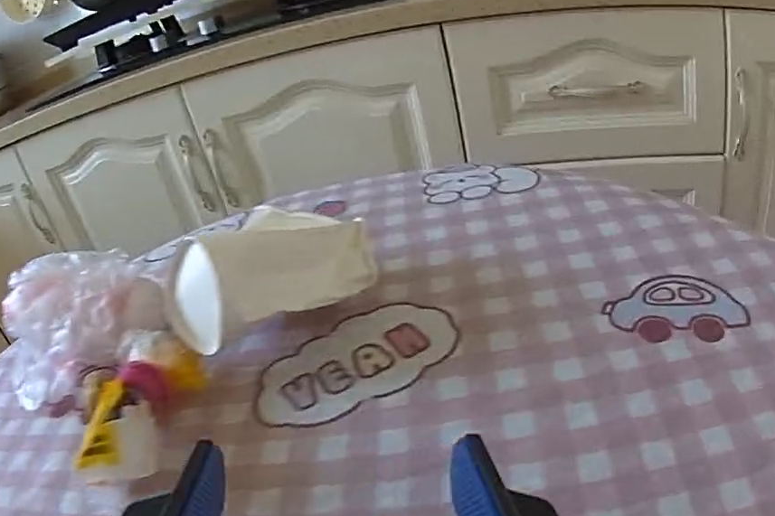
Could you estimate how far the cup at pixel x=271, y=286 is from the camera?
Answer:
23.3 cm
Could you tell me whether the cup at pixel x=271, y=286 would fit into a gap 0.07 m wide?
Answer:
Yes
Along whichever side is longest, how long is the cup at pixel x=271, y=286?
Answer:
10.5 cm
